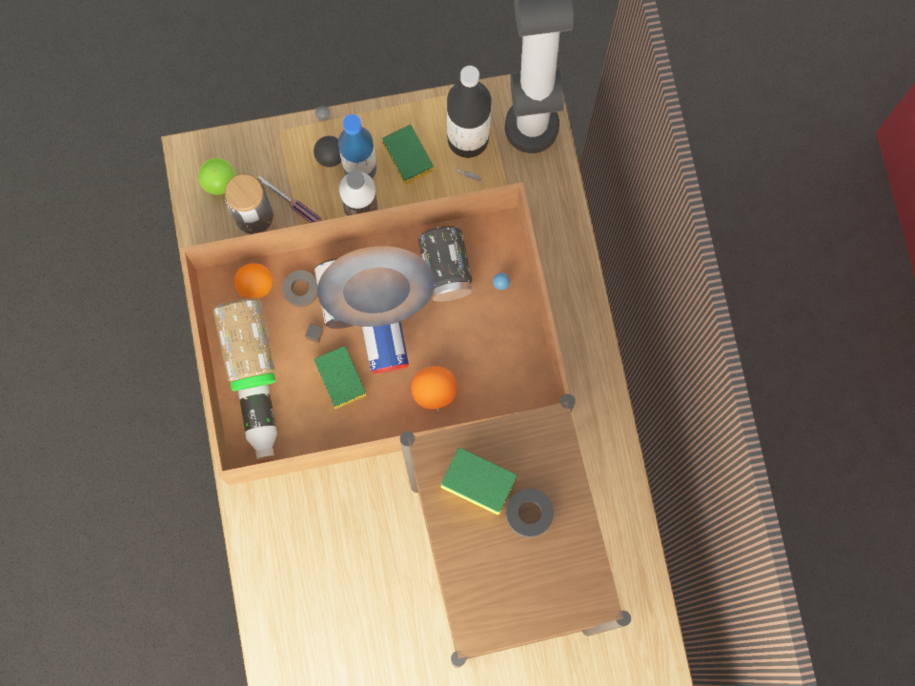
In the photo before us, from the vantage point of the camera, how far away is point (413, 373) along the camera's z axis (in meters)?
2.666

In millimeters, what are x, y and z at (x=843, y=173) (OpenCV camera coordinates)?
(912, -399, 3576)

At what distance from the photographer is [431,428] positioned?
2646 millimetres

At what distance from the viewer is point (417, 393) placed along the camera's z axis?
259.5 cm

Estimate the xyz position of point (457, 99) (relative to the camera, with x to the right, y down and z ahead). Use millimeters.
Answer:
(-1, -409, 2546)

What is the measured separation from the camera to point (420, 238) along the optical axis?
8.722ft

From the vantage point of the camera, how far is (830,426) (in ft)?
11.310

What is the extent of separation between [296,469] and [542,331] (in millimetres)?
495

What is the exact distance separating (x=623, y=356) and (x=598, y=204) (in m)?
0.335

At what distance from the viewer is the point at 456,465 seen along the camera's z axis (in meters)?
2.055

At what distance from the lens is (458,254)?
2639 millimetres

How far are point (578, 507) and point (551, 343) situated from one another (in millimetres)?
578

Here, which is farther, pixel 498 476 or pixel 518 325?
pixel 518 325

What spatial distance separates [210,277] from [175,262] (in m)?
0.853

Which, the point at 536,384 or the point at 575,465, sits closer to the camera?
the point at 575,465

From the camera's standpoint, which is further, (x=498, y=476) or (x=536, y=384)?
(x=536, y=384)

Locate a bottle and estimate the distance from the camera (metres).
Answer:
(258,420), 2.594 metres

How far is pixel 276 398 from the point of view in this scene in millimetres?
2656
